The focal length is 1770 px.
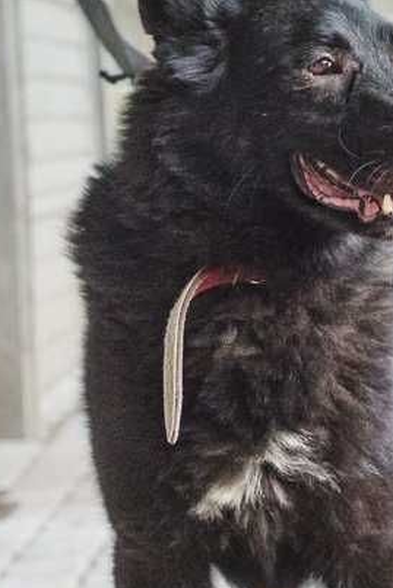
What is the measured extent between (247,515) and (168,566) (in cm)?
15

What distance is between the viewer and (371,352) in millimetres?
2816

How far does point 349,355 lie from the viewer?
9.16 ft

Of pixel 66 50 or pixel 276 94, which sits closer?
pixel 276 94

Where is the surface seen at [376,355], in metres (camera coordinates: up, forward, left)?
(-0.10, 2.82, -0.29)

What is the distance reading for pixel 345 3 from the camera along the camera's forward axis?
280 cm

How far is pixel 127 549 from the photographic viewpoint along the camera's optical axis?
9.05ft

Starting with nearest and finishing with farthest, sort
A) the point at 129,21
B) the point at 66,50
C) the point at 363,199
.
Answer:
the point at 363,199 < the point at 66,50 < the point at 129,21

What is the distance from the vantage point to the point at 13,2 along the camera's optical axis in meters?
6.78

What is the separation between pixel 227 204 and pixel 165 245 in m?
0.12

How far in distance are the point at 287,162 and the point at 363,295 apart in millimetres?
272

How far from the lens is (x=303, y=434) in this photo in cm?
272

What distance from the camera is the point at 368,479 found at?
8.98 ft

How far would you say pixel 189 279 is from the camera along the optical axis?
277 centimetres

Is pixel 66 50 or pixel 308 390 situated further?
pixel 66 50

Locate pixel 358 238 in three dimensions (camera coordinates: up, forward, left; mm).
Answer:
(89, 2831, -259)

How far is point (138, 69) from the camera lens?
135 inches

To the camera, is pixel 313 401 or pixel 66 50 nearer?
pixel 313 401

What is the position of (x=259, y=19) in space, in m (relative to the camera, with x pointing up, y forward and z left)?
(0.43, 2.79, -0.10)

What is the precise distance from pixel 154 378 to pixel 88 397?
7.0 inches

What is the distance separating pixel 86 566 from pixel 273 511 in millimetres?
2301

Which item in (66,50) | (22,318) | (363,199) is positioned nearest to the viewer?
(363,199)

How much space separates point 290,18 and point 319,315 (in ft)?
1.54
